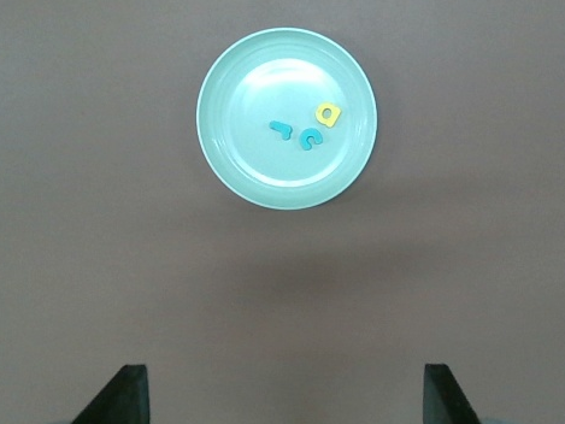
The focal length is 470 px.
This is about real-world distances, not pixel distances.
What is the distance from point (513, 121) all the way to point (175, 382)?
53.0 cm

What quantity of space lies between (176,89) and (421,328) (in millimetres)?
411

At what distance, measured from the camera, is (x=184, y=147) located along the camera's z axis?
1.803 feet

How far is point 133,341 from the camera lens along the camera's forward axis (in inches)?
24.23

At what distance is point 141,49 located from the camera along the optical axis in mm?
527

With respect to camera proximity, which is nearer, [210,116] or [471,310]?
[210,116]

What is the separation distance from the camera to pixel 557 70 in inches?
19.41

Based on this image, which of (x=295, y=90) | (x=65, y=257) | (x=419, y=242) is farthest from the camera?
(x=65, y=257)

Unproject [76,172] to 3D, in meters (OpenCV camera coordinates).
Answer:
(-0.243, -0.047, 0.568)

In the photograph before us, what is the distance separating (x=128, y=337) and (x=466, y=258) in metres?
0.44

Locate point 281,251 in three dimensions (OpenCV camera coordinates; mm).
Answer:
(-1, 47, 570)

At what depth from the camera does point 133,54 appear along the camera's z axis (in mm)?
530

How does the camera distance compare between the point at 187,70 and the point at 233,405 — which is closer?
the point at 187,70

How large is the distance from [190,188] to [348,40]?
24.9cm

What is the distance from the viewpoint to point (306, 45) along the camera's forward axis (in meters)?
0.50

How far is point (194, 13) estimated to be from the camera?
51.3 centimetres

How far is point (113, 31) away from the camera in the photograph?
0.53 meters

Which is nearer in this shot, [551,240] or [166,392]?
[551,240]

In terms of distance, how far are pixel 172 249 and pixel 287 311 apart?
16.0cm

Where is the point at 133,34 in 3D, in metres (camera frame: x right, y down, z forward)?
(-0.165, -0.198, 0.524)

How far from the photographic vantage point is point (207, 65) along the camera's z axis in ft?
1.72

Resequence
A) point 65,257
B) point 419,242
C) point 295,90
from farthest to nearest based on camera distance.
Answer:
point 65,257
point 419,242
point 295,90

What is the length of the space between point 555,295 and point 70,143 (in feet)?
2.01
